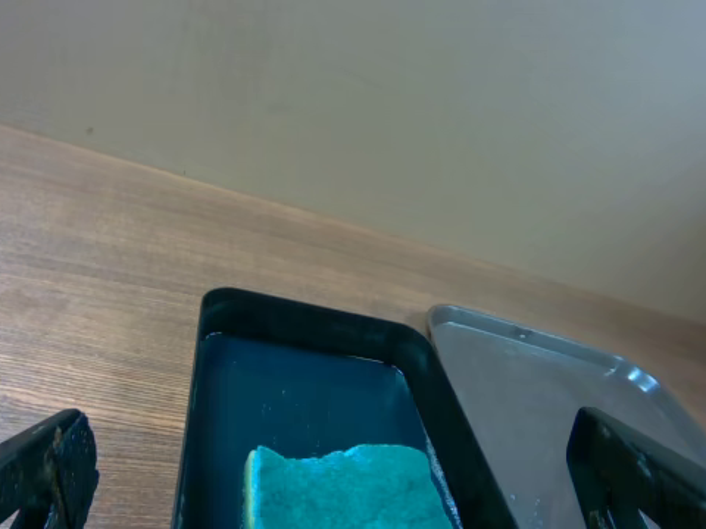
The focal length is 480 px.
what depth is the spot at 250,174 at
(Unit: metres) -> Around 0.588m.
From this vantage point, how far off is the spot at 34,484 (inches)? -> Estimated at 3.0in.
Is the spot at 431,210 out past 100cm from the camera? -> No.
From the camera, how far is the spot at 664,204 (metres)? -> It's 0.711m away.
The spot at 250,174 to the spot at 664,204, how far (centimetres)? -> Looks like 59.3cm.
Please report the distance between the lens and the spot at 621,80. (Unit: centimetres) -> 59.5cm.
